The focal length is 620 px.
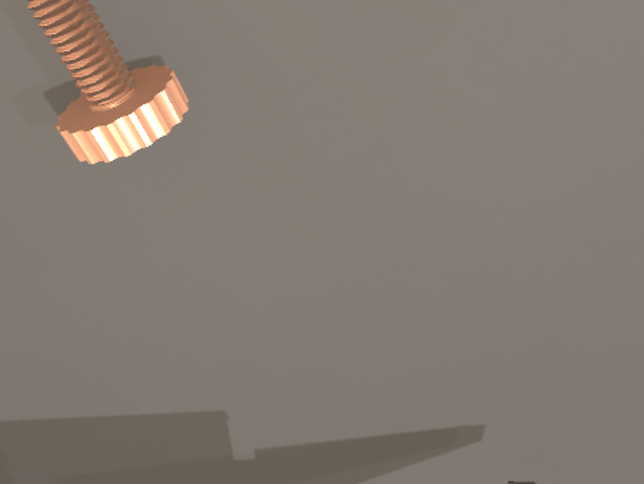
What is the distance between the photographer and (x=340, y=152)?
8.5cm

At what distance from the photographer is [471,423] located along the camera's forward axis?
0.12 meters

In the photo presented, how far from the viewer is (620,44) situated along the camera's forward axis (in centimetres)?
7.8

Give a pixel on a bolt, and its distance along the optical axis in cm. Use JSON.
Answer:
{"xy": [86, 52], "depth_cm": 6.5}

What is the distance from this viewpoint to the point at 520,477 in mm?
139

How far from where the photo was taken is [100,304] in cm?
9.9

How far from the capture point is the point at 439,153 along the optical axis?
86 millimetres

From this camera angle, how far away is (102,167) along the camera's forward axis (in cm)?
8.4

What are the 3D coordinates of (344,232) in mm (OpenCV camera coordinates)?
(3, -1, 93)

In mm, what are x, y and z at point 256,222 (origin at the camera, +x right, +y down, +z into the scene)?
(-10, -3, 91)

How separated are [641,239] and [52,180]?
88 millimetres

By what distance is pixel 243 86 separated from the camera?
78mm

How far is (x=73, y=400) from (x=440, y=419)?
71mm
